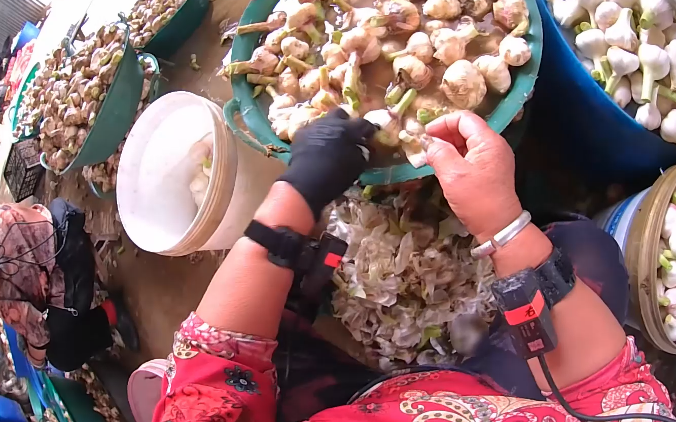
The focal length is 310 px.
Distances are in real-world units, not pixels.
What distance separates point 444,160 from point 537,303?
0.439ft

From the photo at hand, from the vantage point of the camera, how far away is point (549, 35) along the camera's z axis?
0.366m

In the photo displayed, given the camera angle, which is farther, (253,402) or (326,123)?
(326,123)

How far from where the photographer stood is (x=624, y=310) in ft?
0.696

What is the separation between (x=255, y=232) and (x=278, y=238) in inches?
1.10

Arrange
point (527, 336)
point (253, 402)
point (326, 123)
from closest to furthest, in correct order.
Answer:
1. point (527, 336)
2. point (253, 402)
3. point (326, 123)

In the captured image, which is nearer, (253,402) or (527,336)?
(527,336)

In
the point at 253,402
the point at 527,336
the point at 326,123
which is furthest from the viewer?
the point at 326,123

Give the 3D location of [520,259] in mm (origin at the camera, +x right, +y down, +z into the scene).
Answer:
(137, 41, 208)

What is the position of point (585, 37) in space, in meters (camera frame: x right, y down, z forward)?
(0.380, -0.261, 0.310)

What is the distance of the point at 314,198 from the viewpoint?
0.305m

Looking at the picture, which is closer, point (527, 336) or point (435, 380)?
point (527, 336)

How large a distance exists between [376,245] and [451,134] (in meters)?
0.406

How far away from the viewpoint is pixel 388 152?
0.412 m

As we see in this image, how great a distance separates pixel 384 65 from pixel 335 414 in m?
0.456

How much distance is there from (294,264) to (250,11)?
492 millimetres

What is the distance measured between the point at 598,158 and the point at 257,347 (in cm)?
68.1

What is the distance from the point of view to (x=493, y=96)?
37.1 cm

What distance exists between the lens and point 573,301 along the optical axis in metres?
0.192

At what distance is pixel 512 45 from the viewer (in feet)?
1.091

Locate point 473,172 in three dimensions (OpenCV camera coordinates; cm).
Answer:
(10.2, -2.7, 21.8)

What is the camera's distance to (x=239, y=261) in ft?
0.923

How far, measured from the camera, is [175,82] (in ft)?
3.473
